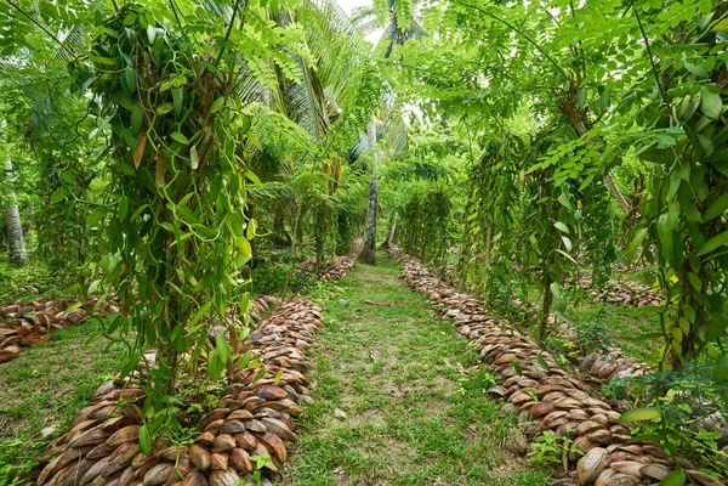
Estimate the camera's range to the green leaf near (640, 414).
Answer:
About 1.86 meters
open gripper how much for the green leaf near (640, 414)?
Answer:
About 0.05 meters
